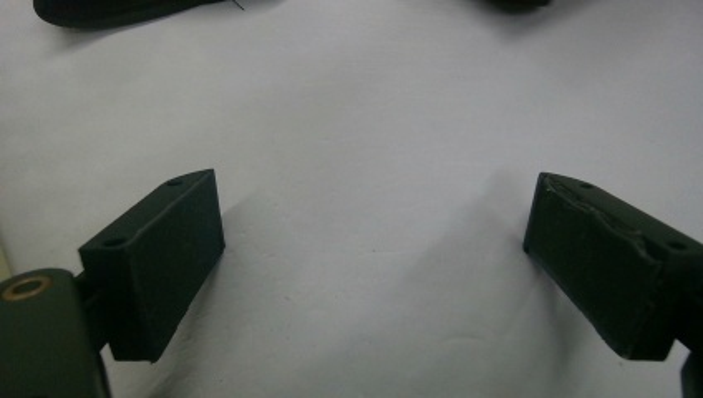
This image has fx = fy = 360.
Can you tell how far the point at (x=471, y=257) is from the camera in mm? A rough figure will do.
100
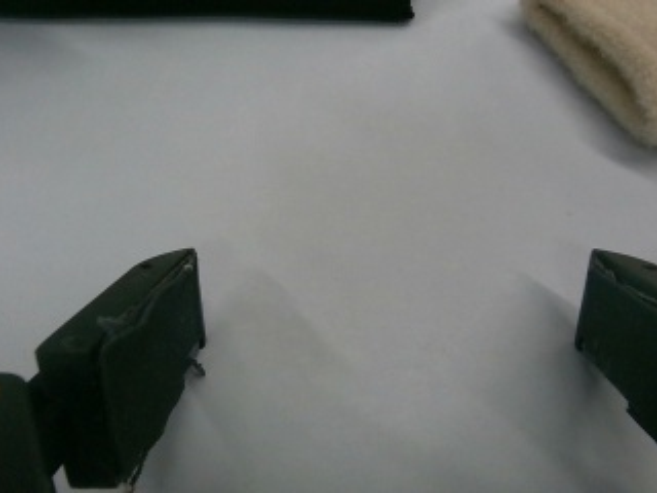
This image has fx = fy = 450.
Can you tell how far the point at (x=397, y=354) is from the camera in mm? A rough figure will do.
100
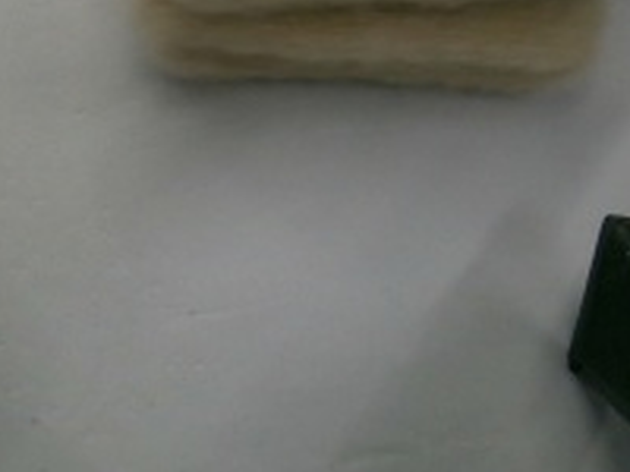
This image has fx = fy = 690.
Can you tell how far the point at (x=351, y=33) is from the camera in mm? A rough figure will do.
105
